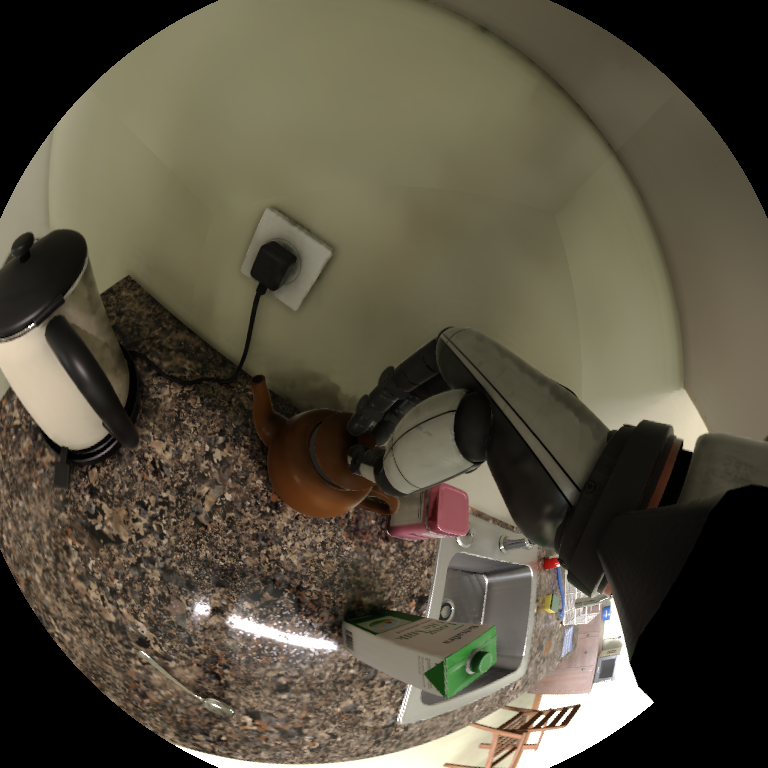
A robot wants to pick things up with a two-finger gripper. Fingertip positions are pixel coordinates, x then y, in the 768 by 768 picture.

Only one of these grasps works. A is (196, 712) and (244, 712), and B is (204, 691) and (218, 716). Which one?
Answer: B

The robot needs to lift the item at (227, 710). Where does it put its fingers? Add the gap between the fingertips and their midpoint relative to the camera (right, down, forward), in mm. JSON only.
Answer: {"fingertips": [[208, 712], [225, 695]], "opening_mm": 48, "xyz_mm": [-205, 392, 61]}

